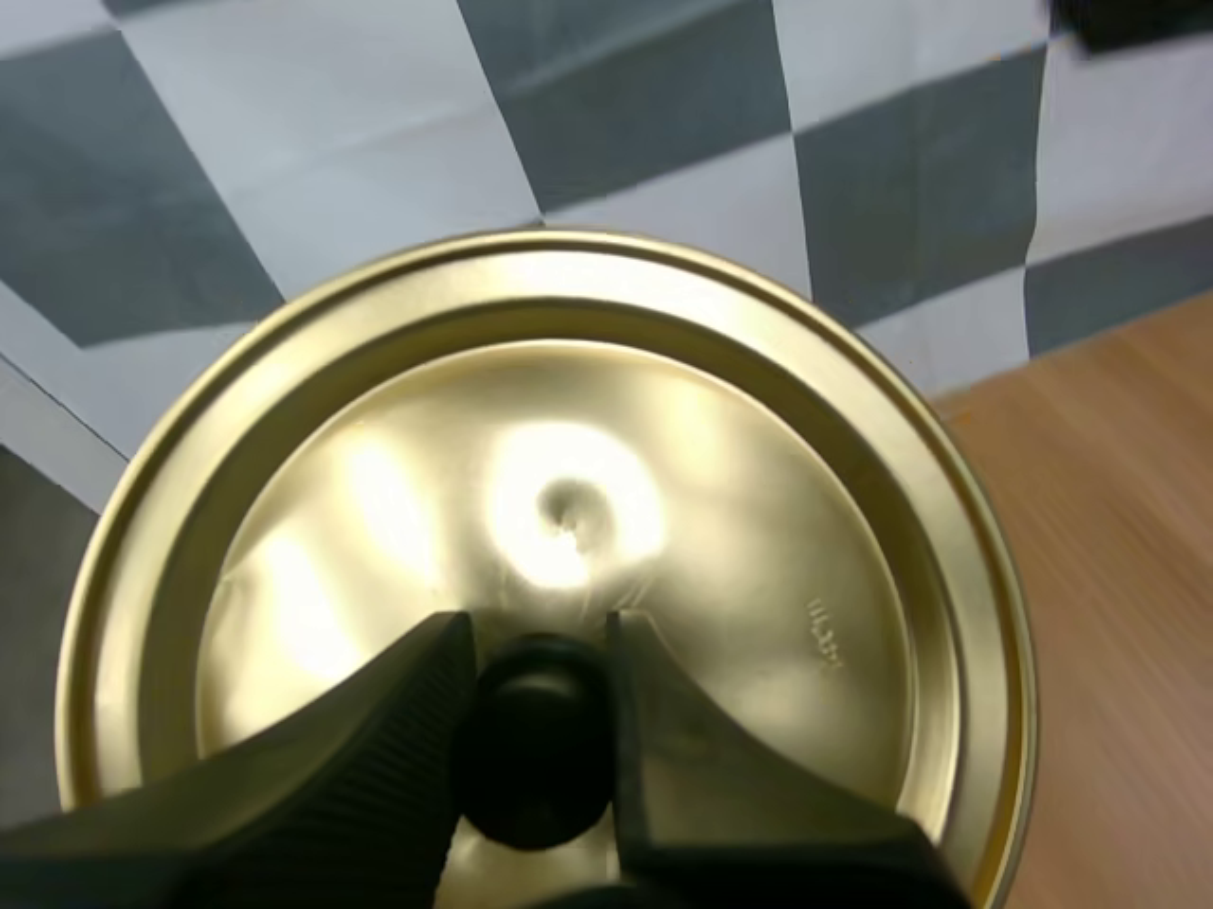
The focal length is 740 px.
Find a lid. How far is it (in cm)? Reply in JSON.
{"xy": [541, 430], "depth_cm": 15.9}
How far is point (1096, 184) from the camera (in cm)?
51.0
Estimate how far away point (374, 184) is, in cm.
46.9
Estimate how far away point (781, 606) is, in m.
0.16
